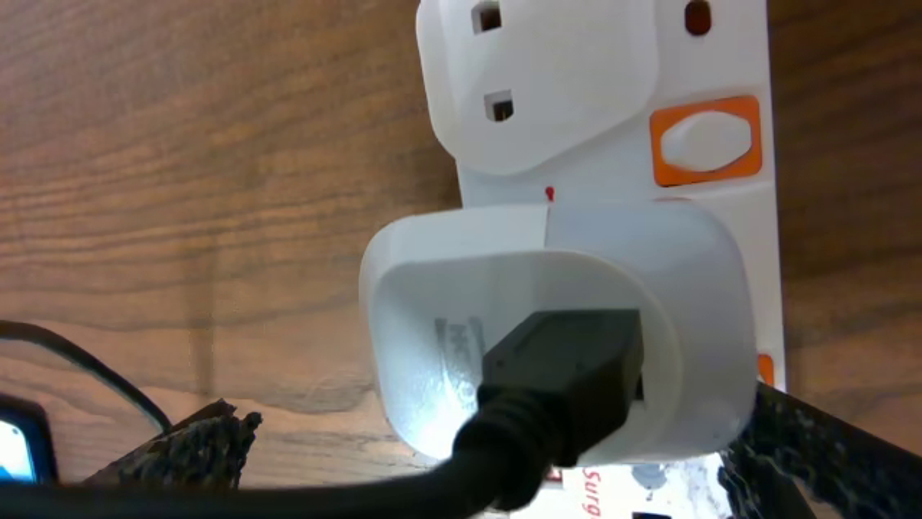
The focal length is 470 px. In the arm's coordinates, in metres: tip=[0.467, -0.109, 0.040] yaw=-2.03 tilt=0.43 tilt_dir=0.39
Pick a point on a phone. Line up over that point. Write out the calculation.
Phone: pixel (26, 449)
Where the gripper would land: (455, 428)
Error right in the picture: about -0.242 m
Error up in the picture: about -0.082 m
Picture right, in the arm's axes = (cos(yaw), sin(yaw)) = (cos(-2.03), sin(-2.03)) = (-0.443, -0.896)
Picture up, in the arm's axes = (-sin(yaw), cos(yaw)) = (0.896, -0.443)
Move = error right * picture right + error up * picture up = -0.242 * (-0.443, -0.896) + (-0.082) * (0.896, -0.443) = (0.034, 0.253) m
Goal = tip + move = (0.467, -0.109) + (0.034, 0.253) = (0.501, 0.144) m
Distance to move = sqrt(0.034^2 + 0.253^2) = 0.255 m
Lined up before the move (within 0.02 m)? 0.255 >= 0.02, so no
